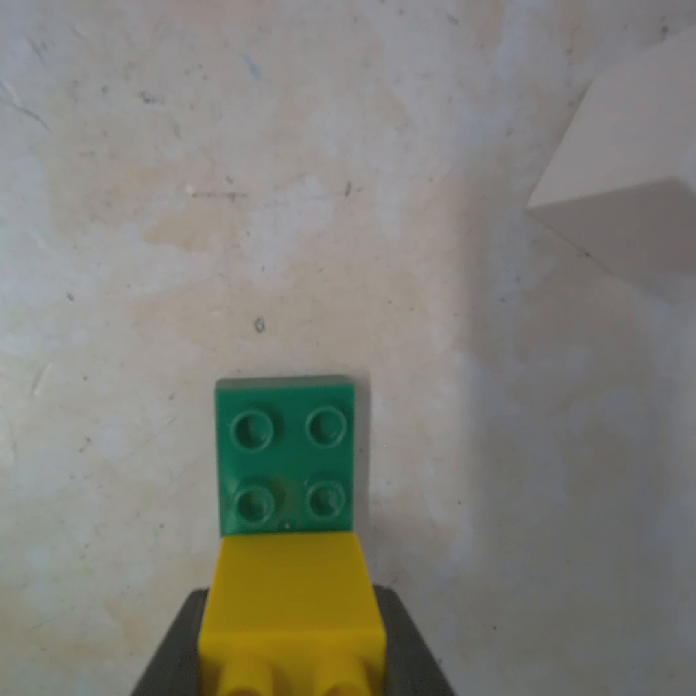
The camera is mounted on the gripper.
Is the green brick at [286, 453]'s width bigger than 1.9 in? No
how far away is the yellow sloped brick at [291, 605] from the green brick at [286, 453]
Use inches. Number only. 1.1
